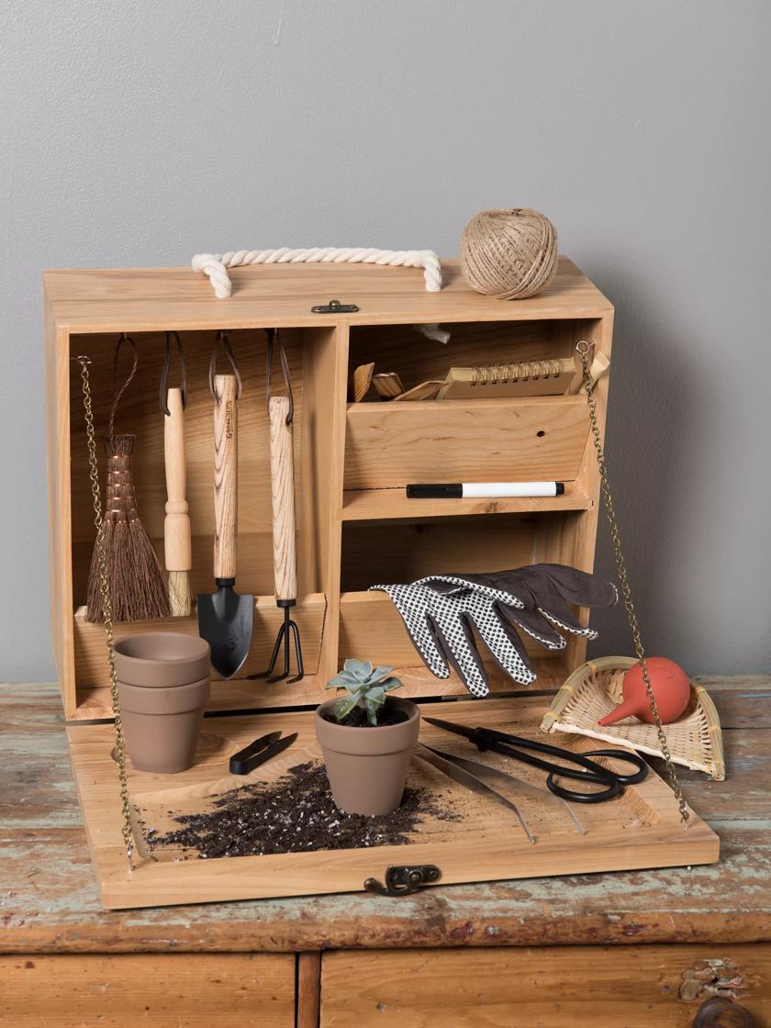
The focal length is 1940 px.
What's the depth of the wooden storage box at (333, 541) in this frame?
149.0 cm.
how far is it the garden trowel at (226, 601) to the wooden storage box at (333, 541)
That's roughly 9.9 cm.
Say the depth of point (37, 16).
I'd estimate 152.1 cm.
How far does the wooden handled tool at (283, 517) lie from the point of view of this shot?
150.0 cm from the camera.
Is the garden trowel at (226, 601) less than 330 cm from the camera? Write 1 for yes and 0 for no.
1
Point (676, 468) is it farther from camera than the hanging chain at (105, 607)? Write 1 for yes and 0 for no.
1
